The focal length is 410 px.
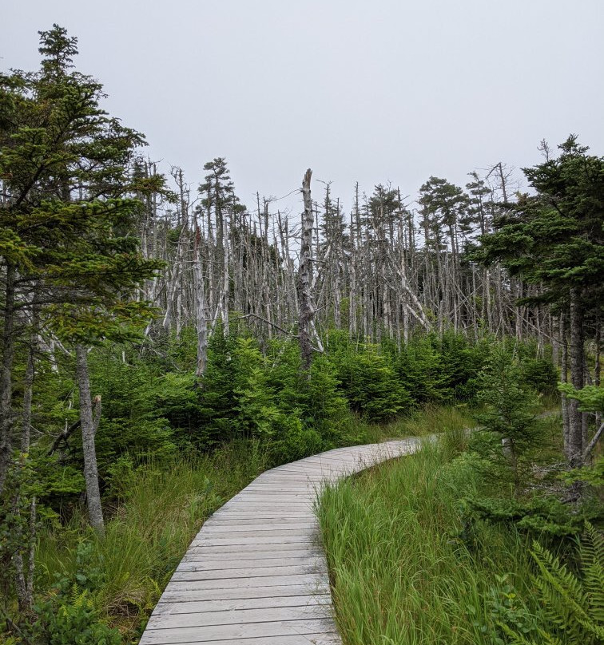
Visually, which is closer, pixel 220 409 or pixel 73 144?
pixel 73 144

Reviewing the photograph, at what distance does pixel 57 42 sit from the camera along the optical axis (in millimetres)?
4500

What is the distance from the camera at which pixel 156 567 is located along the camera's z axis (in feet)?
12.0

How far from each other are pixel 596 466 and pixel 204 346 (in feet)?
23.1

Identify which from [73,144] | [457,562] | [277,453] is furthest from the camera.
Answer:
[277,453]

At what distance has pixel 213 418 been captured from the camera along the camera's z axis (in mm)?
7246

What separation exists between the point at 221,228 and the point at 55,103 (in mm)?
20635

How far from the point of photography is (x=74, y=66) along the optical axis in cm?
465

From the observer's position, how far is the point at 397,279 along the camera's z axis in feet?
72.1

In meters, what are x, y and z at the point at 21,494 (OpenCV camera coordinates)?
(-1.82, 1.12, 2.67)

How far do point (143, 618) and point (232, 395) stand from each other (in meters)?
4.51

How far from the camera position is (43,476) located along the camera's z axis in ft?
15.5

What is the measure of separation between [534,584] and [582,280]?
7.54 ft

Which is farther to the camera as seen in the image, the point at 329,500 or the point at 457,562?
the point at 329,500

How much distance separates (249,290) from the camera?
2677 cm

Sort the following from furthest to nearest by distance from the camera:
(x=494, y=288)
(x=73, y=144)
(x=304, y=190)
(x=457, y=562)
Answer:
1. (x=494, y=288)
2. (x=304, y=190)
3. (x=73, y=144)
4. (x=457, y=562)

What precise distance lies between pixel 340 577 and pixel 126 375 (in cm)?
418

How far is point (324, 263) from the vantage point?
47.9 feet

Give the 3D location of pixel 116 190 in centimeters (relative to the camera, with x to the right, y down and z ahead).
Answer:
(-175, -124, 386)

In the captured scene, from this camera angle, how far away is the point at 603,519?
274cm

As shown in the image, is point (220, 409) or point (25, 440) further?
point (220, 409)

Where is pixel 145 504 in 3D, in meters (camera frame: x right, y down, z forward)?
(-1.76, 2.05, 4.62)

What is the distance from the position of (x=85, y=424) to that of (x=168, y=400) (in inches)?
112
